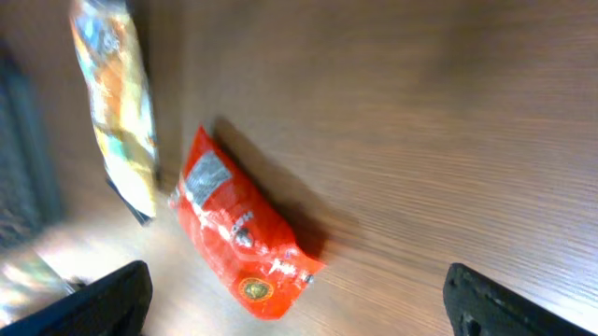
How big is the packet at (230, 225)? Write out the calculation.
Real size ≈ 15.4 cm
Edge pixels: (182, 170), (295, 299)
Size in the image = √((295 - 182)² + (299 - 170)²) = 171 px
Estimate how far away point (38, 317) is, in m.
0.061
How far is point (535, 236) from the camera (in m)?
0.150
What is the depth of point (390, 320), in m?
0.214
